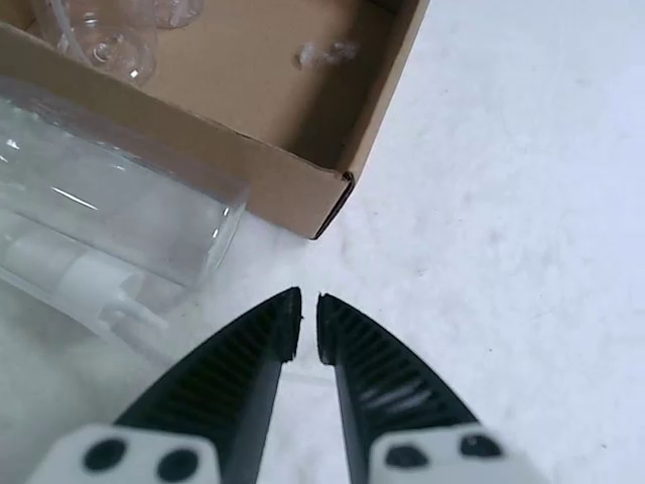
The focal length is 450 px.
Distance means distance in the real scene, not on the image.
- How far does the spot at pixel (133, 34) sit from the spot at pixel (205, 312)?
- About 13.3 cm
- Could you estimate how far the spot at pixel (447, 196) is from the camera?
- About 23.1 cm
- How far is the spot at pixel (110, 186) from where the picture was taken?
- About 18.4 cm
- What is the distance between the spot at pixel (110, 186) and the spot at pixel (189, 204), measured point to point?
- About 3.1 cm
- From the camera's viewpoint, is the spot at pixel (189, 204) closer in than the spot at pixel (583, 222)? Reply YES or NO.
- YES
